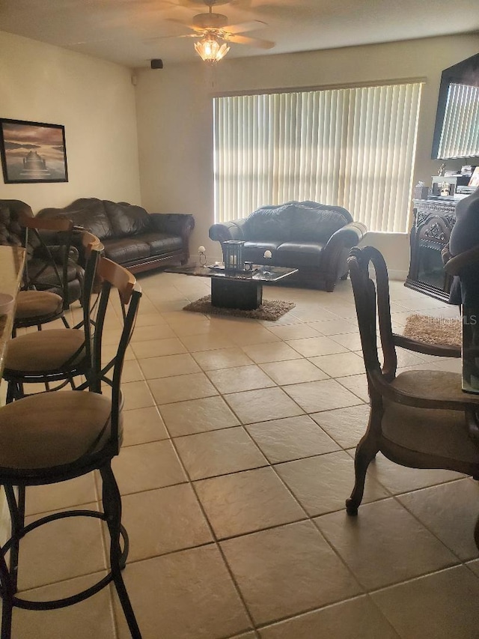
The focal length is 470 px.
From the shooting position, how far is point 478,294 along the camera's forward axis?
1.53 m

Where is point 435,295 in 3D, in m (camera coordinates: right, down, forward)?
(2.17, -0.27, 5.26)

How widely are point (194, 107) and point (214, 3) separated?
9.21ft

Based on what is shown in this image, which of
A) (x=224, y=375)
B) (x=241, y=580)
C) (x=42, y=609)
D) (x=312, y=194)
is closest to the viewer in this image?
(x=42, y=609)

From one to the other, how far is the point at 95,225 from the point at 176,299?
165 centimetres

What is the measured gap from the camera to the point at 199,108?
22.4 ft

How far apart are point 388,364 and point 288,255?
3.81 meters

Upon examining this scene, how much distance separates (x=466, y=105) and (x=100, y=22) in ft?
12.5

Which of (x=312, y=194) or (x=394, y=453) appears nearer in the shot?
(x=394, y=453)

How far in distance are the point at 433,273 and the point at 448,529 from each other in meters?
4.09

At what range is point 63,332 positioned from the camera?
79.3 inches

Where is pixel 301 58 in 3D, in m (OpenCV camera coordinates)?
(0.79, -3.35, 6.08)

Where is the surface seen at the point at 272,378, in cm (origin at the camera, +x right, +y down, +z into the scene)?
(22, 39, 314)

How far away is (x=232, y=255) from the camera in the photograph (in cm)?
468

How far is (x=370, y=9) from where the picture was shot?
4391mm

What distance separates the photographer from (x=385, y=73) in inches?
226

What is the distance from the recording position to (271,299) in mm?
5230

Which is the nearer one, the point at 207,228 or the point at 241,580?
the point at 241,580

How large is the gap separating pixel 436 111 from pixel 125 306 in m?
5.57

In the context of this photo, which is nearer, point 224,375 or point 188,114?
point 224,375

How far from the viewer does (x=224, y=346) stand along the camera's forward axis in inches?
147

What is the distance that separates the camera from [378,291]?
6.28 feet

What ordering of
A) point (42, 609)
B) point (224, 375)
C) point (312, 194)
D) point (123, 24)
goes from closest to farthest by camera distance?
point (42, 609) < point (224, 375) < point (123, 24) < point (312, 194)
